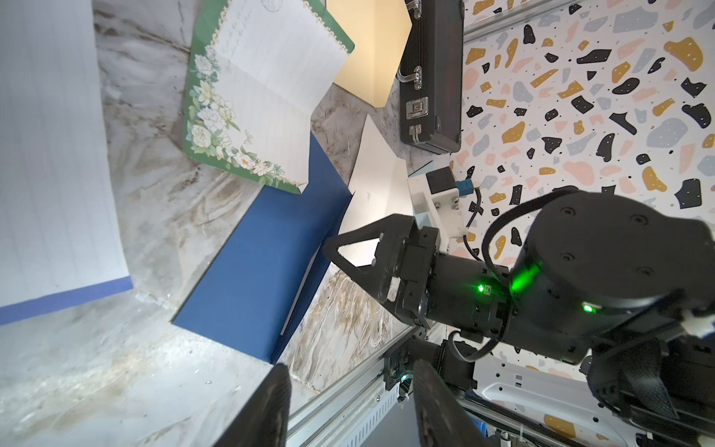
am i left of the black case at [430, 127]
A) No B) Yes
B) Yes

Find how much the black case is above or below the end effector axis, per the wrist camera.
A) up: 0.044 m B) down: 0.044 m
A) up: 0.044 m

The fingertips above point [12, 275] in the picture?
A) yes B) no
B) no

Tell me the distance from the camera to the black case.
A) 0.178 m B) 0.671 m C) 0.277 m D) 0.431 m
D) 0.431 m

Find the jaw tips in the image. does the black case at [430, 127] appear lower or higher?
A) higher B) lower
A) higher

